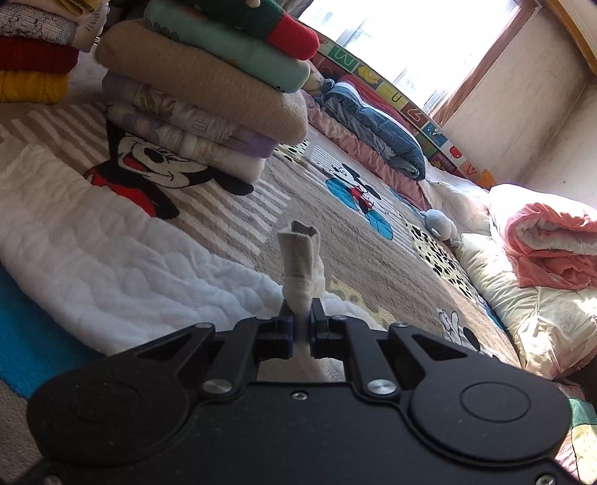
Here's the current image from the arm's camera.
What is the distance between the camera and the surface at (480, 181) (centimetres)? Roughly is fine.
It's about 145 cm away.
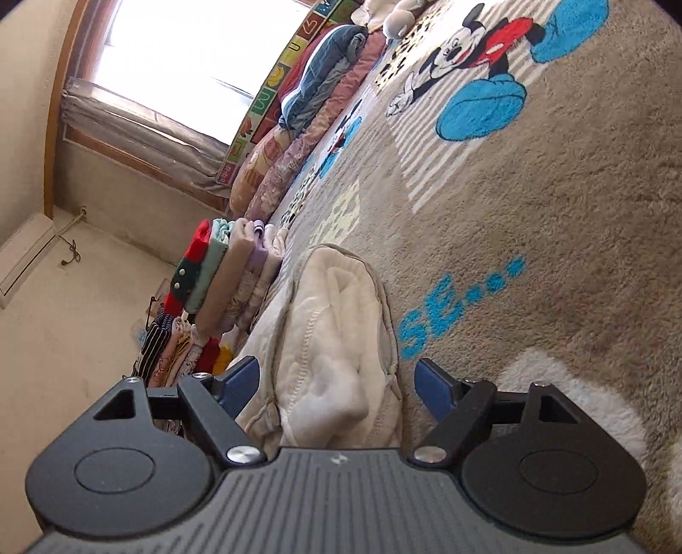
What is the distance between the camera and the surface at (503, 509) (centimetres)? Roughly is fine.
It's about 4 cm away.
